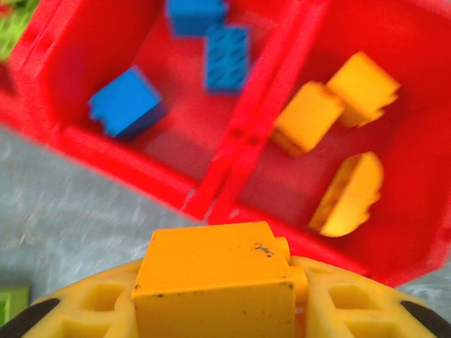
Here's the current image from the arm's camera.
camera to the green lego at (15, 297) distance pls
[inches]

The depth is 7.5 inches.

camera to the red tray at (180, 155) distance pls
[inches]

The depth is 8.6 inches.

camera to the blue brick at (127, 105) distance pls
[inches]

The depth is 7.4 inches.

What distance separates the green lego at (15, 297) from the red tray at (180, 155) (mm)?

I'd say 153 millimeters.

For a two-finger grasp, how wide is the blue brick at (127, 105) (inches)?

Something like 1.7 inches.

